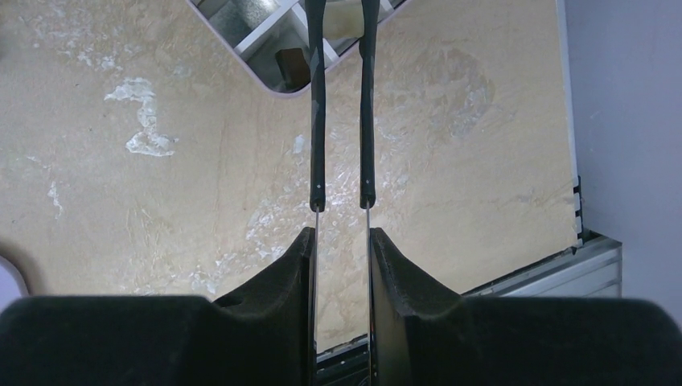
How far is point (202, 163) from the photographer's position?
27.6cm

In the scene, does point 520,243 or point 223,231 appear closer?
point 223,231

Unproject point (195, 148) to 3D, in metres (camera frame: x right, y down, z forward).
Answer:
(-0.119, -0.039, 0.271)

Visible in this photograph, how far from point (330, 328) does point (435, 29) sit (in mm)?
289

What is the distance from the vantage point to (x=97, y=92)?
24.7cm

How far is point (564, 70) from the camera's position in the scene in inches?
12.46

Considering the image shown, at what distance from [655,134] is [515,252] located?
0.520ft

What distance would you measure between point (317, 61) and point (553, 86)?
0.268 m

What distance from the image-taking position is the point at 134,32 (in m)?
0.241

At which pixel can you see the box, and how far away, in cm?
[257,47], 22.8 cm

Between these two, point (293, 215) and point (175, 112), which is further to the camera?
point (293, 215)

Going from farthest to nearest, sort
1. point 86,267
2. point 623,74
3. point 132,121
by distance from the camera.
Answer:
point 623,74 → point 86,267 → point 132,121

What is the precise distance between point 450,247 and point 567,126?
0.161m

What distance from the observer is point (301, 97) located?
277 mm

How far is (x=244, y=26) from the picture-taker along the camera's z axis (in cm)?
24.4

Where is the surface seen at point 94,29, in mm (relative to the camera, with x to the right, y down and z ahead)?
(-173, -116, 235)

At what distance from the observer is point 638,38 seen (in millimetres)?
286

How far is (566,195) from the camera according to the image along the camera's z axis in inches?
14.10
